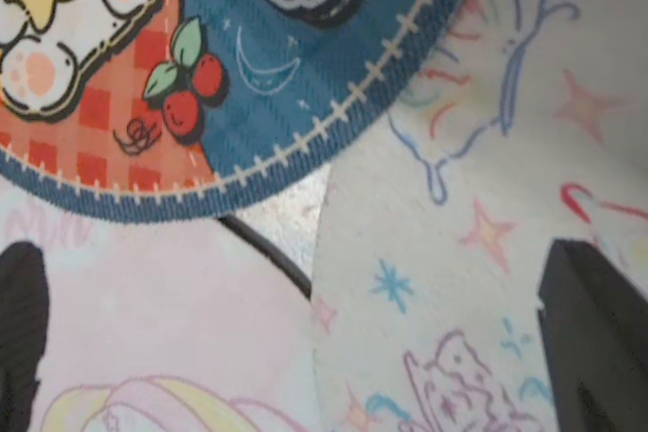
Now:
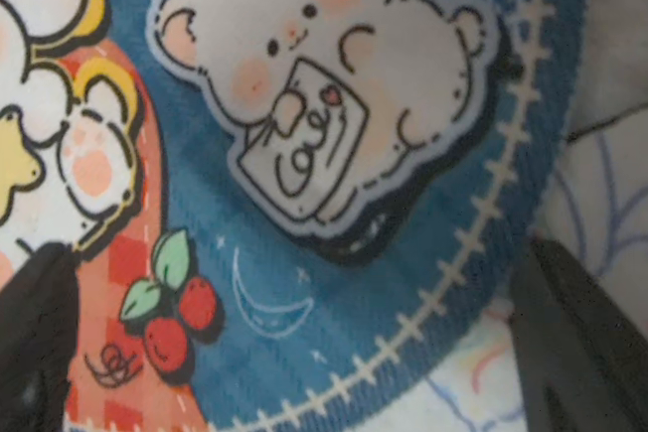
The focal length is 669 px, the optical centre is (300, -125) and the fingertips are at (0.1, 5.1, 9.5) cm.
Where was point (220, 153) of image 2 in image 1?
out of view
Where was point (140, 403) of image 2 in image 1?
[159, 164]
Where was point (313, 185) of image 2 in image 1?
out of view
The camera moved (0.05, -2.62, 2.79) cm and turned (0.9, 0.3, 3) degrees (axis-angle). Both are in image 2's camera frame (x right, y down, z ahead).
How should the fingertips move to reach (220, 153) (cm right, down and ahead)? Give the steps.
Match in image 1: out of view, so can't triangulate
Estimated depth ~ 11.7 cm
Right of the camera ~ -1.4 cm
Down from the camera ~ 4.5 cm
From the fingertips = (right, down, depth) - fingertips = (-1.4, 4.5, 11.7) - (0.1, 5.1, 9.5) = (-1.5, -0.6, 2.2) cm
Between the fingers? no
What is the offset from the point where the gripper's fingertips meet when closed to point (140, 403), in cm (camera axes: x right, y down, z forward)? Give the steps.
Match in image 1: (159, 164)
Lens distortion: small
With the camera's turn undone = (159, 164) rotated by (-0.9, -0.3, -3) degrees = (170, 184)
Parallax in y = 184 - 403 = -219 px
Pixels from centre = 184 - (-125) = 309 px
Depth = (focal length * move down - pixels from centre * move ahead) / parallax = (669 * (-2.62) - 309 * 2.79) / (-219) = (-1752.78 - 862.11) / (-219) = -2614.89 / (-219) = 11.9 cm
Right of the camera ~ -2.8 cm
Down from the camera ~ 8.8 cm
From the fingertips = (right, down, depth) - fingertips = (-2.8, 8.8, 11.9) - (0.1, 5.1, 9.5) = (-2.9, 3.7, 2.4) cm
Between the fingers? no
